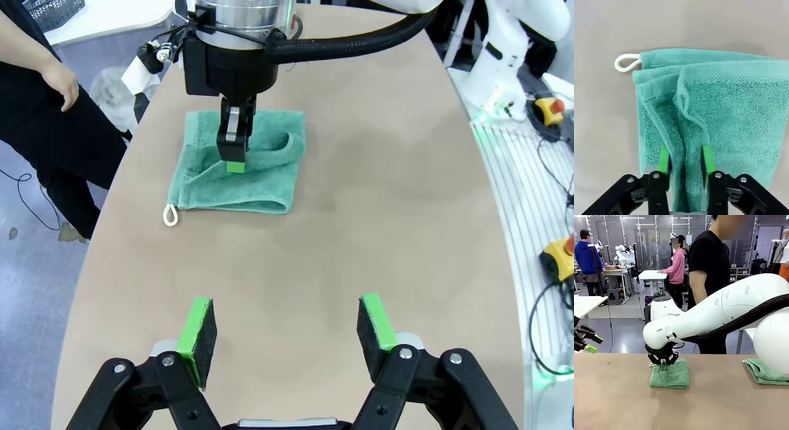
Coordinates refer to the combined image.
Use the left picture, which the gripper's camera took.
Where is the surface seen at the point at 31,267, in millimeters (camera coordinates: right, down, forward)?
(-1306, 239, 1304)

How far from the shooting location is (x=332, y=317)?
0.358m

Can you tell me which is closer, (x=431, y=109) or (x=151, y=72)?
(x=151, y=72)

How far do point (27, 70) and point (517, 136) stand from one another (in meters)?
1.243

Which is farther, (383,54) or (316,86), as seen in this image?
(383,54)

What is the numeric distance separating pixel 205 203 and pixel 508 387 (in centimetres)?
47.1

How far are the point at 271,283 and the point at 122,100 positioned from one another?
3.968 ft

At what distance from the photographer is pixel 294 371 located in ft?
1.077

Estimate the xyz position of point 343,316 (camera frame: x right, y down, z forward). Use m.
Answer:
(0.066, 0.110, 0.359)

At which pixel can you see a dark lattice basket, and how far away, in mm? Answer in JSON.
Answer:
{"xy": [49, 11], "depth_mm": 851}

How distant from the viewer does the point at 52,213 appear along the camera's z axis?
146.1 cm

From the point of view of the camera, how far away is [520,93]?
68.0cm

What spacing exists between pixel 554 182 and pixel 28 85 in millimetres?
1317

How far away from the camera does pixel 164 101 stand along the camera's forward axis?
54.8 centimetres

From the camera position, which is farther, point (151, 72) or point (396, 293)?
point (396, 293)

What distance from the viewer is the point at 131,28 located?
30.08 inches

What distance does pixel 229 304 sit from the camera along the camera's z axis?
36.6 cm

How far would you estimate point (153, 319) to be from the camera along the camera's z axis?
0.354m
